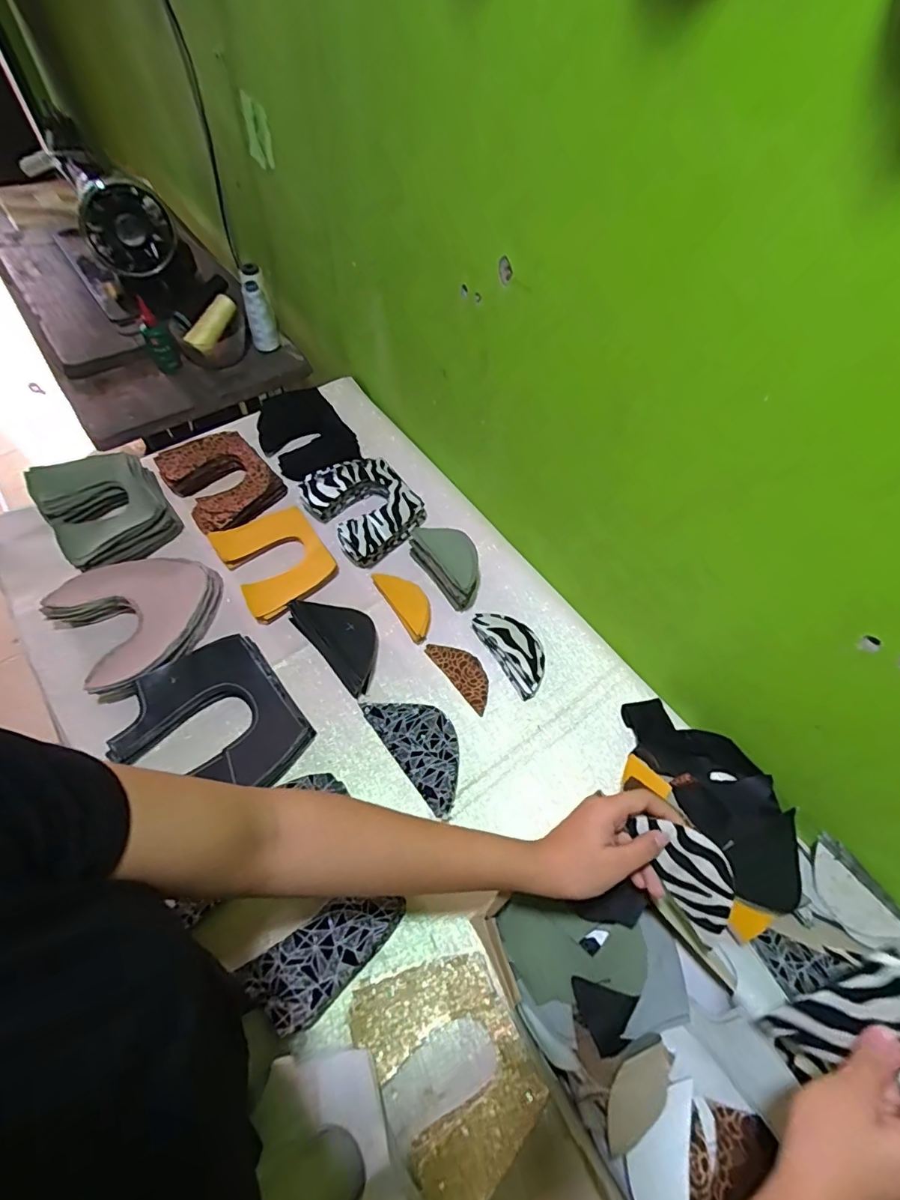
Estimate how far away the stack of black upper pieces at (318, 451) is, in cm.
81.6
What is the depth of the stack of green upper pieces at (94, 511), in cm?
70.6
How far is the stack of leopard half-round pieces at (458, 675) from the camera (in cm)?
64.6
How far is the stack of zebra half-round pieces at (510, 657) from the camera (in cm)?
65.0
